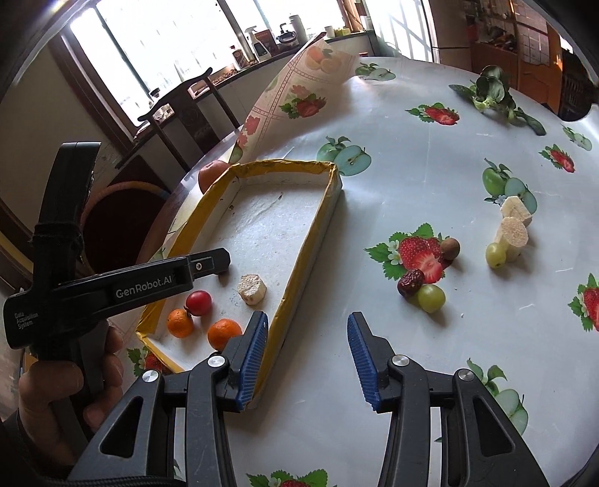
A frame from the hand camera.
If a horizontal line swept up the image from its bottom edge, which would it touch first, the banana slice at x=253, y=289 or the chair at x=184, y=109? the banana slice
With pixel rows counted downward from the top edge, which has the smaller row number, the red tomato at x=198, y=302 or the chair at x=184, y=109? the chair
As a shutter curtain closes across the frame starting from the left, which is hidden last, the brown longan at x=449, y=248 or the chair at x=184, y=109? the brown longan
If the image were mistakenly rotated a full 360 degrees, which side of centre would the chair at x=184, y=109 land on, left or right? left
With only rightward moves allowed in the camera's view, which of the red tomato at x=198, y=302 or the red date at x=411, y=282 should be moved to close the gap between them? the red tomato
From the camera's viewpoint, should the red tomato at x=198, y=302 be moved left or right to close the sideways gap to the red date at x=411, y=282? right
